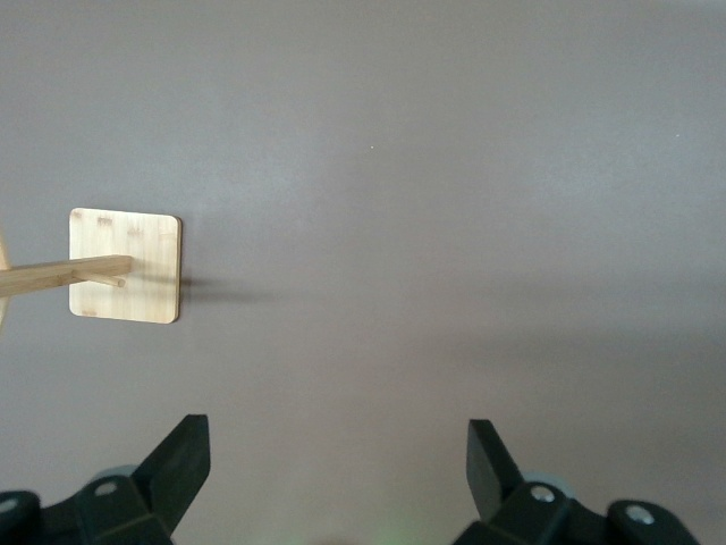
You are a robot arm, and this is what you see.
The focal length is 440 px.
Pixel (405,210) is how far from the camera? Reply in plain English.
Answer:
Roughly 0.632 metres.
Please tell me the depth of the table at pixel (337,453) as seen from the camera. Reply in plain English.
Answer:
Depth: 0.674 metres.
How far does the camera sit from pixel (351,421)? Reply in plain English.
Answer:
About 0.668 metres from the camera.
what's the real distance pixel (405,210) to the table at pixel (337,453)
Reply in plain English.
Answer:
0.382 metres or so.
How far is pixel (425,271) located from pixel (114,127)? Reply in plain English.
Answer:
roughly 0.494 metres
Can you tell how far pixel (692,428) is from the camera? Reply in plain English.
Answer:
Around 0.660 metres.
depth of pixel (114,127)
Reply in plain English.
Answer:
0.626 metres from the camera.
